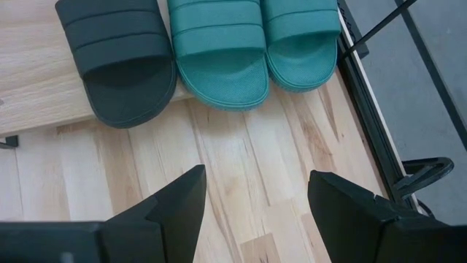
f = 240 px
- Viewing this image upside down (turned, not mirrored), which side of the teal slide at [217, 32] is the dark slide at [120, 47] on, left or right?
- right
- Filling the blank in 'the teal slide at [217, 32] is to the ___ of the dark slide at [120, 47]', which word makes it true, right or left?
- right
